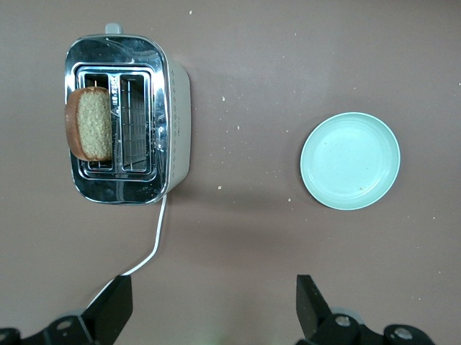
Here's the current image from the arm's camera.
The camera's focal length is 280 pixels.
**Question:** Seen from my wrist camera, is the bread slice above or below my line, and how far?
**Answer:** Up by 0.111 metres.

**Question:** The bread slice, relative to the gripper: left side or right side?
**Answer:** Left.

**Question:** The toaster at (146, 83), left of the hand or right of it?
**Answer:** Left.

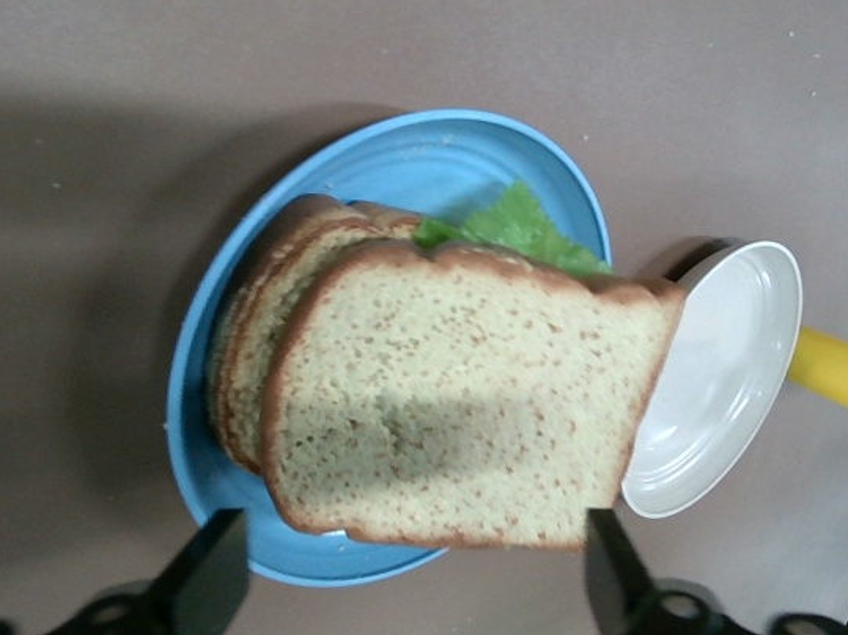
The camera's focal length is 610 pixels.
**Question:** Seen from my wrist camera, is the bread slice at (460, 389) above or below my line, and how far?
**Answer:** Up by 0.028 metres.

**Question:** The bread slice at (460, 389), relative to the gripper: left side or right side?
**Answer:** Right.

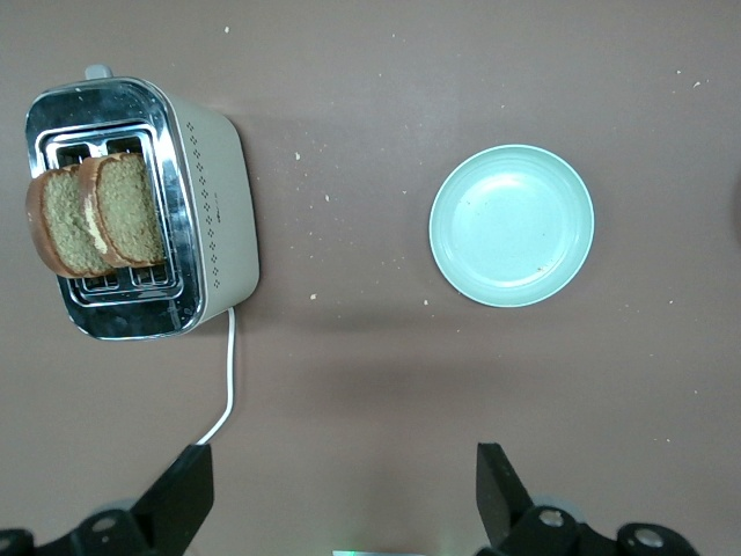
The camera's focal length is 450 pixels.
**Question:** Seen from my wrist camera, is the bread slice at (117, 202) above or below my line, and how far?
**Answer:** Up by 0.113 metres.

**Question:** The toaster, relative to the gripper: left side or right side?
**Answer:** Left.

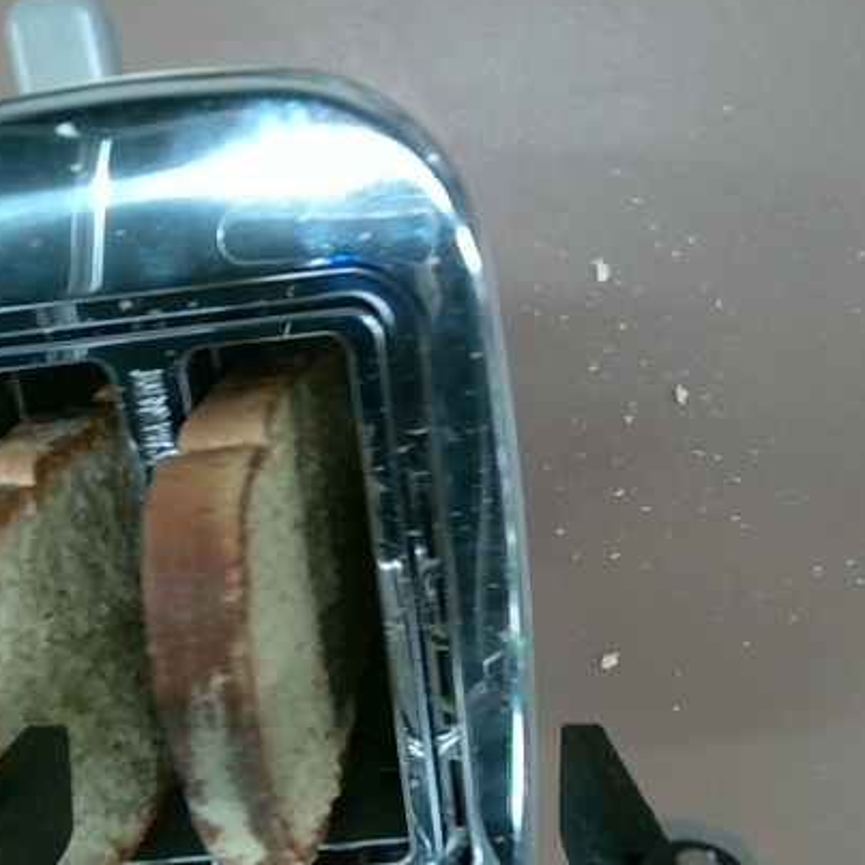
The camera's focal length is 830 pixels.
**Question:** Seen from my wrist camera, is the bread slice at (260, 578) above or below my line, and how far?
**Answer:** Up by 0.034 metres.

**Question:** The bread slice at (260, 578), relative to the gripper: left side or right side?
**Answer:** Left.

